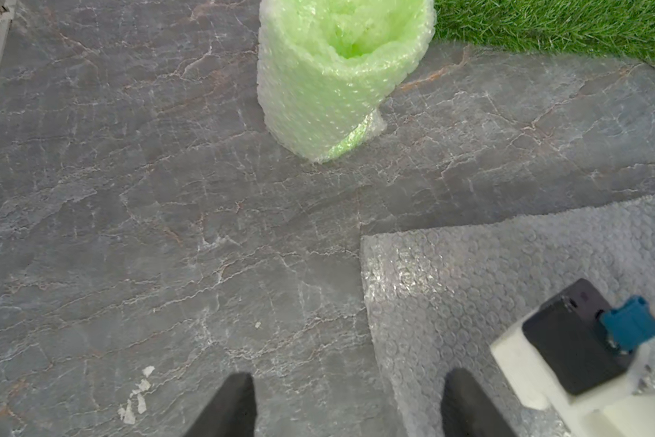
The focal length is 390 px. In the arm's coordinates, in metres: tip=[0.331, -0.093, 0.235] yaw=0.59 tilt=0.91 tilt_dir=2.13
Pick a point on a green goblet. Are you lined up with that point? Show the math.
Green goblet: at (342, 36)
Spot straight below the gripper: (331, 379)
Gap right in the image ≈ 0.003 m
Gap up in the image ≈ 0.184 m
Image right, in the arm's axes = (cos(yaw), sin(yaw)) = (cos(0.59), sin(0.59)) = (0.831, 0.556)
Image up, in the arm's axes = (-sin(yaw), cos(yaw)) = (-0.556, 0.831)
Move = gap right * image right + gap up * image up = 0.003 * (0.831, 0.556) + 0.184 * (-0.556, 0.831) = (-0.100, 0.155) m
Target = tip + move = (0.331, -0.093) + (-0.100, 0.155) = (0.231, 0.062) m
Length of the move = sqrt((-0.100)^2 + 0.155^2) = 0.184 m
Lined up (within 0.02 m)? 0.184 >= 0.02, so no
